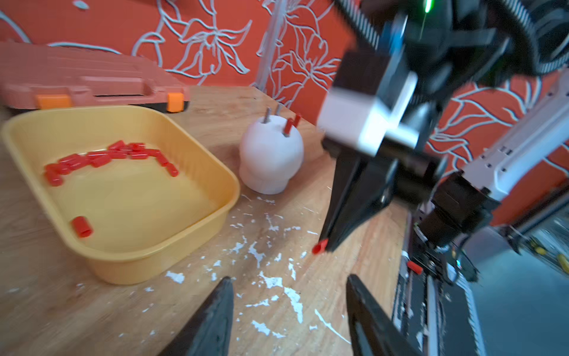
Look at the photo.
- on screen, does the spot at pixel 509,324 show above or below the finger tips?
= below
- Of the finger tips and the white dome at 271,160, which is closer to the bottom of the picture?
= the finger tips
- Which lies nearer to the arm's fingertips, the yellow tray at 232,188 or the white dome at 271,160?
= yellow tray
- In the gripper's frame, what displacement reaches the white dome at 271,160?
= 2.6 cm left, then 3.8 cm down, then 22.8 cm forward
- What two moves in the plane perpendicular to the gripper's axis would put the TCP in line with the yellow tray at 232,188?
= 7.4 cm left, then 5.2 cm down
